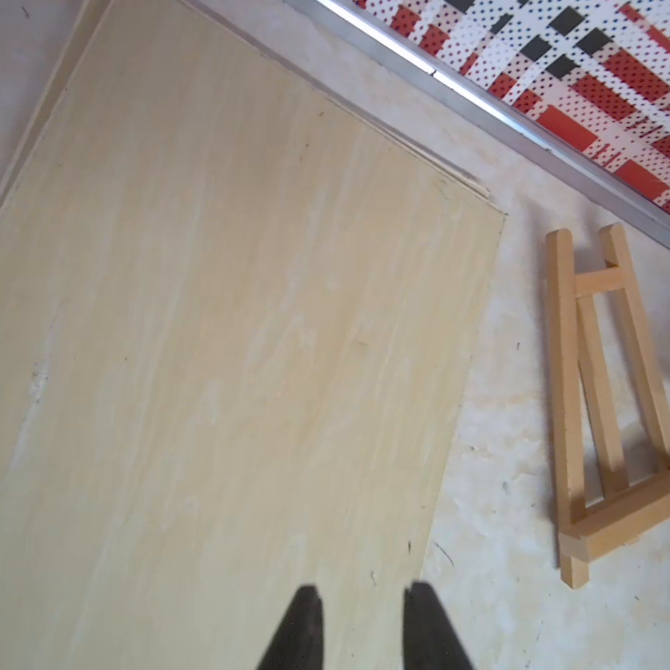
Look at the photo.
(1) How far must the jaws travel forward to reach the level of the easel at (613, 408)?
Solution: Roughly 29 cm.
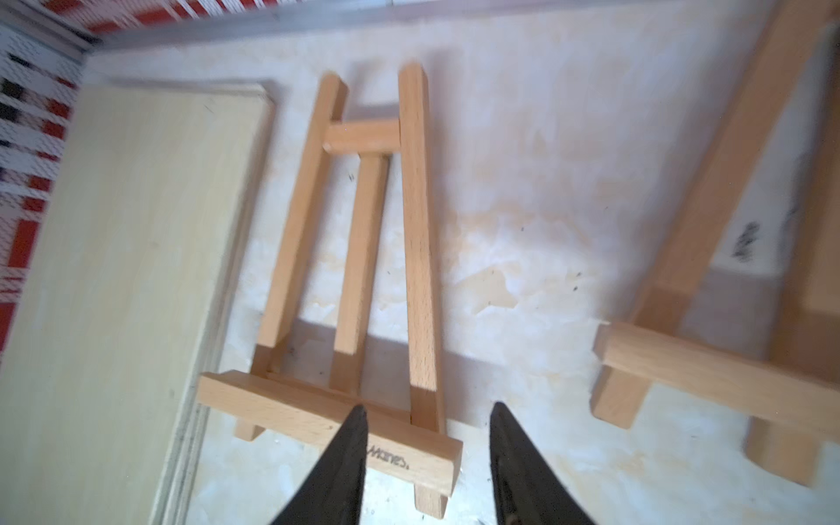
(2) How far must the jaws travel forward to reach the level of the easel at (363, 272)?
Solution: Roughly 13 cm.
